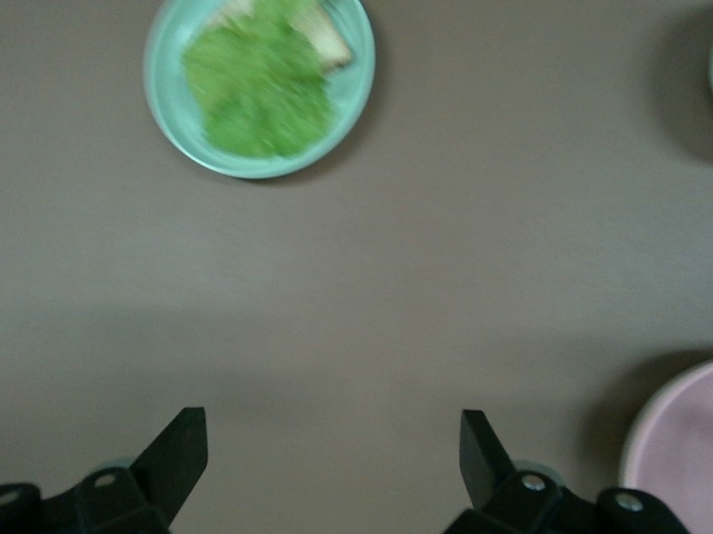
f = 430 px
Q1. Up or down, and how much, to bring the fingers in line with the pink plate at (x=670, y=445) in the wrist camera picture? In meters, please. Use a full sentence.
A1. In the gripper frame, the vertical correction needed to align with the pink plate at (x=670, y=445) is 0.082 m down.

Q2. TCP to the blue plate at (x=179, y=21), side/vertical/depth components? In meters, please. Use a full sentence.
A2. Seen from the gripper's frame, the fingertips reach the blue plate at (x=179, y=21) by moving 0.152 m to the left, 0.267 m up and 0.244 m forward.

Q3. Align with the pink plate at (x=670, y=445): left or right? Use a full sentence.
A3. The side of the gripper that the pink plate at (x=670, y=445) is on is the right.

Q4. if the hand moves 0.1 m straight ahead, does it still fall short of the pink plate at (x=670, y=445)
Reply YES or NO.
A4. YES.

